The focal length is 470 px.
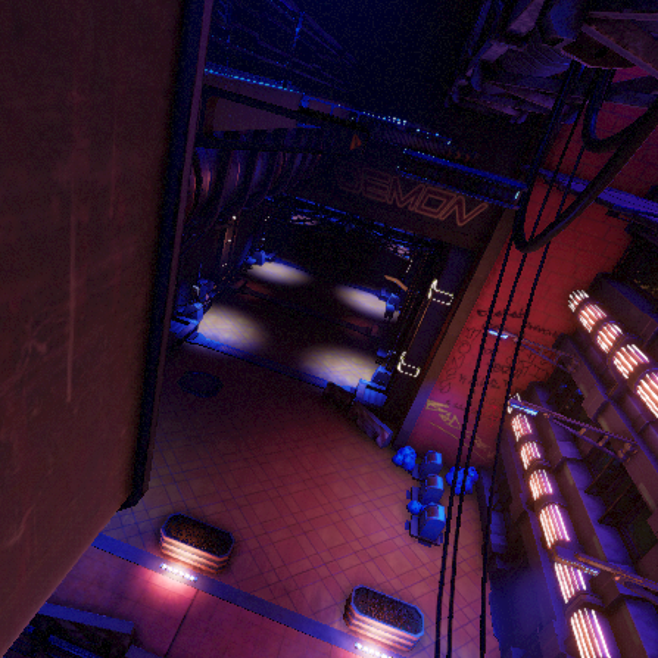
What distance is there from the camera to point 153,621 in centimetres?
1176

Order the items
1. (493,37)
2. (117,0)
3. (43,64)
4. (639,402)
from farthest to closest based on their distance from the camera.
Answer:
(639,402)
(493,37)
(117,0)
(43,64)

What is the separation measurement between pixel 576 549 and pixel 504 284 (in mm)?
9580

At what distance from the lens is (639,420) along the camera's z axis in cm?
1302

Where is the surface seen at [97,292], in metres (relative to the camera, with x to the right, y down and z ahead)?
(-0.82, -0.12, 1.61)

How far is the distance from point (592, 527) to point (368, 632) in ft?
22.4

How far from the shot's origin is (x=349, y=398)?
77.3ft

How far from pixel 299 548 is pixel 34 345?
16.0 m

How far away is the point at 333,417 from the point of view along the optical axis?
23.0 m

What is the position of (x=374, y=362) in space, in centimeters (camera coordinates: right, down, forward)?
(267, 227, 2952)

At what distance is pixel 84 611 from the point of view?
34.9 ft

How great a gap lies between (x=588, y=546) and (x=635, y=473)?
91.2 inches

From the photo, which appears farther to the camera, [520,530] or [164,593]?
[520,530]

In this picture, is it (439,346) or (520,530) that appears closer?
(520,530)

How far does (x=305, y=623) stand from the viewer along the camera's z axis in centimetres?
1312

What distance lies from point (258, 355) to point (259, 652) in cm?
1608

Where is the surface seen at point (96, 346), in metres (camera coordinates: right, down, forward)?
(-0.89, 0.07, 1.71)

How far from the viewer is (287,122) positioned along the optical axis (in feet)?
32.6

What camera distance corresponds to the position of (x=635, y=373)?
1256 centimetres

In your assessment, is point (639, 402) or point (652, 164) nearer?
point (639, 402)

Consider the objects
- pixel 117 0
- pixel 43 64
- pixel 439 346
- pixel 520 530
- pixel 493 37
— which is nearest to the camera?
pixel 43 64

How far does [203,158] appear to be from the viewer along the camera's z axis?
7.37m

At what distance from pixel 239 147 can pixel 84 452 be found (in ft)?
6.86
